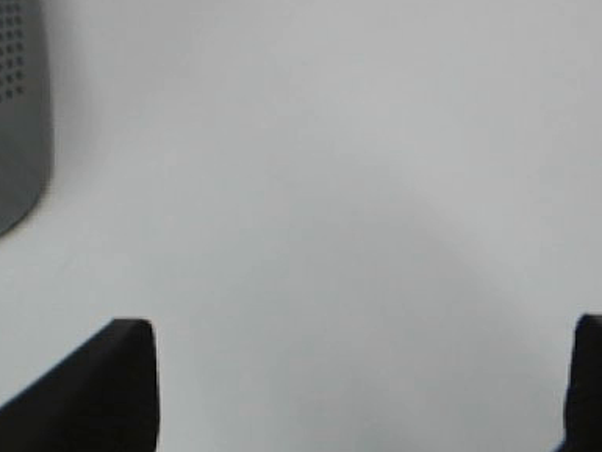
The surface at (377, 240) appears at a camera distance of 38.3 centimeters.
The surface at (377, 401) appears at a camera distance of 34.9 centimeters.
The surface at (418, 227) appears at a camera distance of 38.1 centimeters.
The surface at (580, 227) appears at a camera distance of 36.1 centimeters.
